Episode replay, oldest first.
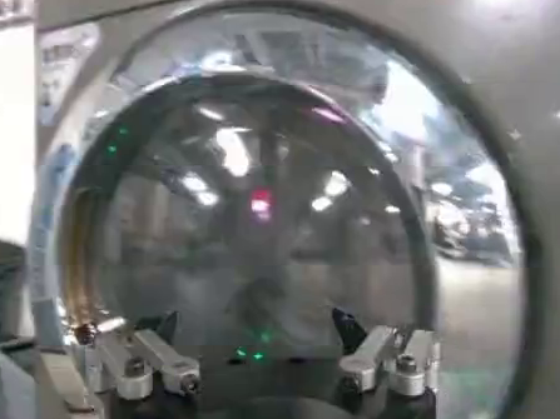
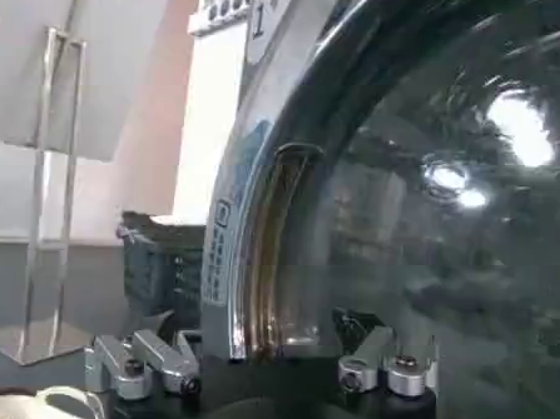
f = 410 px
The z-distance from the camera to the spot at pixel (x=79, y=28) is 1.27 m.
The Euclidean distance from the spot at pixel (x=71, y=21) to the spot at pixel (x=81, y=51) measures 0.09 m.
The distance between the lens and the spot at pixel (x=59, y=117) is 1.31 m.
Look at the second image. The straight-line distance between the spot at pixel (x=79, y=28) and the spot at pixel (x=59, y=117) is 0.29 m.
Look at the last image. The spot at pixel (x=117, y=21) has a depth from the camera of 1.38 m.
